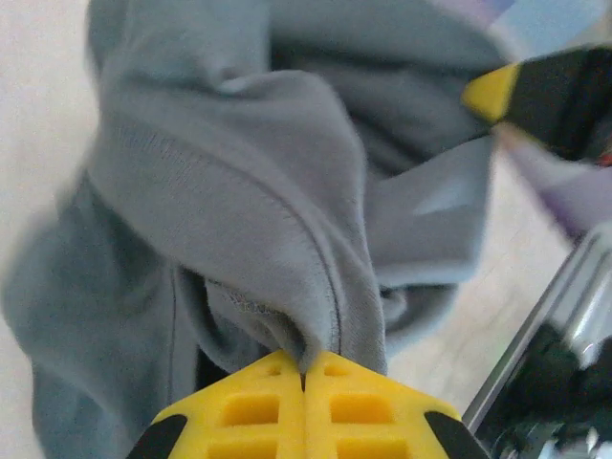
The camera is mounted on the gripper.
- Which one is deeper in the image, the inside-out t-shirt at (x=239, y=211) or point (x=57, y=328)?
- I'd go with point (x=57, y=328).
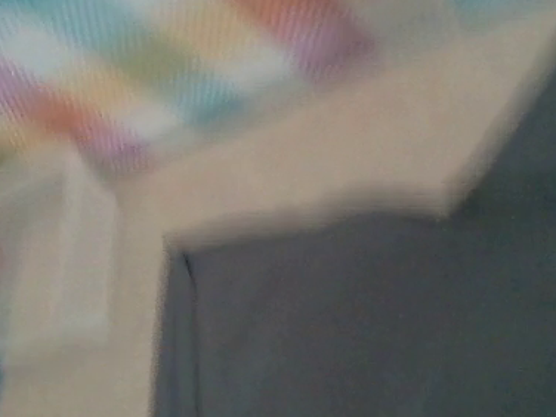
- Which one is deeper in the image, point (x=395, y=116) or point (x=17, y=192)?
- I'd go with point (x=17, y=192).
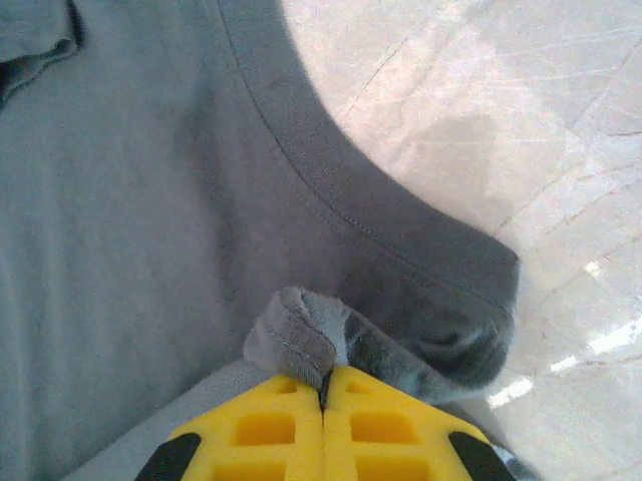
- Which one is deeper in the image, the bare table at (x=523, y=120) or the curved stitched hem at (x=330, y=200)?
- I'd go with the curved stitched hem.
